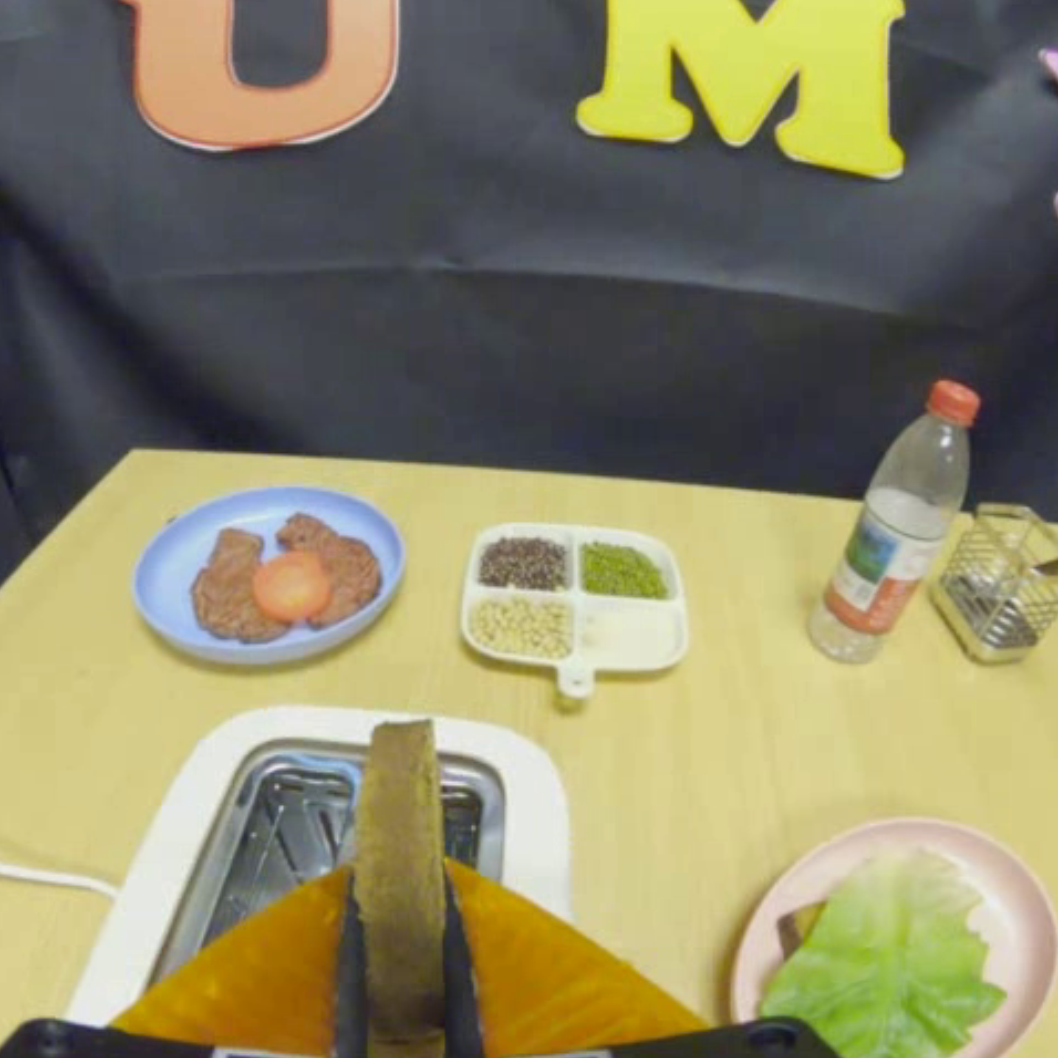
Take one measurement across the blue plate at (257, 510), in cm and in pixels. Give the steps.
Real span ≈ 20.2 cm
Opposite edges: (133, 575), (399, 575)
Span in the image = 399 − 133 = 266 px
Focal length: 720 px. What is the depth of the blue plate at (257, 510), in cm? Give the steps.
Depth = focal length × real span / span in the image = 720 × 20.2 / 266 = 54.7 cm
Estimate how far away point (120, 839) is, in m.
0.326
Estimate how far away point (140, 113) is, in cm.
55.8
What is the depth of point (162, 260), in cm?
66.1
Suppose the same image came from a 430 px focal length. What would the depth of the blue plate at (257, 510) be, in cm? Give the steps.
Depth = focal length × real span / span in the image = 430 × 20.2 / 266 = 32.7 cm
